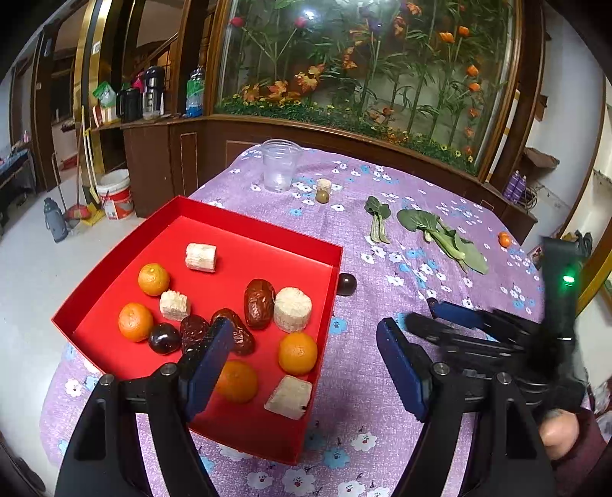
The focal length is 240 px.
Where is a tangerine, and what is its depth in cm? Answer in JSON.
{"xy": [134, 316], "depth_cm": 15.5}
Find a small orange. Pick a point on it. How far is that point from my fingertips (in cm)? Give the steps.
Where the fingertips would meet: pixel (304, 318), depth ≈ 13.1 cm
Small orange: pixel (298, 353), depth ≈ 16.9 cm
Forward = object depth - fingertip depth = 16.9 - 13.1 = 3.8 cm
Right of the fingertips ≈ -0.5 cm
Down from the fingertips ≈ 3.8 cm
Distance = √(forward² + right² + down²) = √(3.8² + (-0.5)² + 3.8²) = 5.4 cm
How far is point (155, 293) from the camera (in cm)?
19.1
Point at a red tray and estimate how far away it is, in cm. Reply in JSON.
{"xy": [251, 247], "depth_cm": 28.8}
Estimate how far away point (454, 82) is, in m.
0.901
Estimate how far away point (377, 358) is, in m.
0.209
